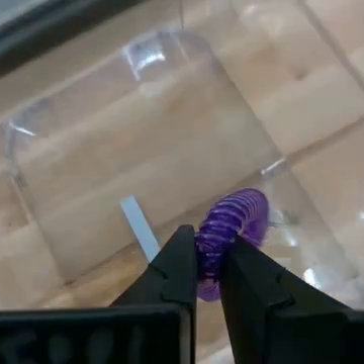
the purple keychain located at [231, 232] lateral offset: Right 0.005 m
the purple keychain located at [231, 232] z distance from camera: 0.098 m
